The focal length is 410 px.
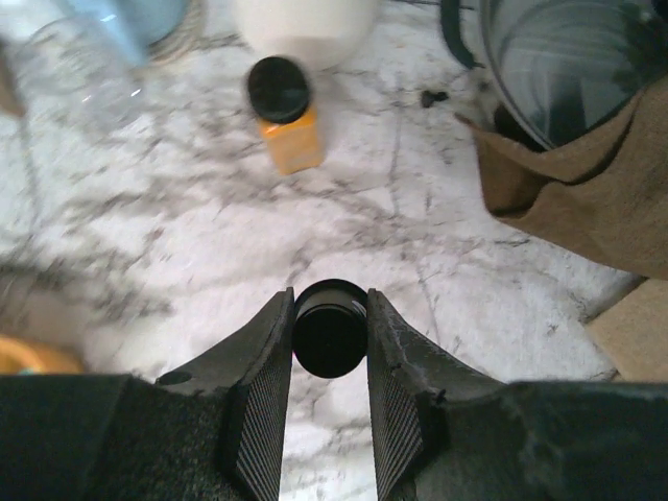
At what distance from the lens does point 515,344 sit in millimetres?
341

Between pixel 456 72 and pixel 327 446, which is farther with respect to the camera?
pixel 456 72

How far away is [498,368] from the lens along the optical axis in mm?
338

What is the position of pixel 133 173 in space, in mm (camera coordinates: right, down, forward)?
(-179, -70, 359)

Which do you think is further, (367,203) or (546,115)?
(367,203)

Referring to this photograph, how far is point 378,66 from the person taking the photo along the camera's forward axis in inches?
14.97

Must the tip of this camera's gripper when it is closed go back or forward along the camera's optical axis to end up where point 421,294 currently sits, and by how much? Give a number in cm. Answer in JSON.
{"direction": "forward", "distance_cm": 19.8}

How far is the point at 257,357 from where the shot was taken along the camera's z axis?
0.283ft

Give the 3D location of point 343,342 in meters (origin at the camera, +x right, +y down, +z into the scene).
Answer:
(0.002, 0.030, 0.136)

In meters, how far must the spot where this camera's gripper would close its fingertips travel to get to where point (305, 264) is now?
0.201

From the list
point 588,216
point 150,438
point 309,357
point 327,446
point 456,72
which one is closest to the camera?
point 150,438

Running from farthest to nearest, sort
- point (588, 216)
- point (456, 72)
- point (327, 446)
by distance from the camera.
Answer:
point (456, 72) → point (327, 446) → point (588, 216)

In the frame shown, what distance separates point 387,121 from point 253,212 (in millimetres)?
146

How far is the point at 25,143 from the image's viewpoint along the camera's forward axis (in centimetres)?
36.1

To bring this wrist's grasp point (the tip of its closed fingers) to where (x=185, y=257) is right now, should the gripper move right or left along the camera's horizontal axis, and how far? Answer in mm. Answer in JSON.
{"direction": "left", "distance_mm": 123}

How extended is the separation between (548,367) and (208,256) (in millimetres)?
300

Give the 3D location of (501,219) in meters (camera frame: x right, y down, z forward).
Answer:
(0.142, -0.028, 0.351)

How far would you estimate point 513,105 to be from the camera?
28.7cm

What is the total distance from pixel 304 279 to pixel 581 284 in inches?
9.39

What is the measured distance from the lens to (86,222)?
351mm

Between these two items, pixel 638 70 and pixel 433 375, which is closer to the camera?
pixel 433 375

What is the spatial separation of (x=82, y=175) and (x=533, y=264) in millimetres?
401

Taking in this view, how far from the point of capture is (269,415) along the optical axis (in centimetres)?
8.4

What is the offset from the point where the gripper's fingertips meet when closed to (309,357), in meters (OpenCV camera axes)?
(-0.003, 0.017, -0.013)

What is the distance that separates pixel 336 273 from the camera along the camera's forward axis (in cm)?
34.8

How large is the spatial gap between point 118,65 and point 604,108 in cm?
40.7

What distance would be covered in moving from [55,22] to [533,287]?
0.480 m
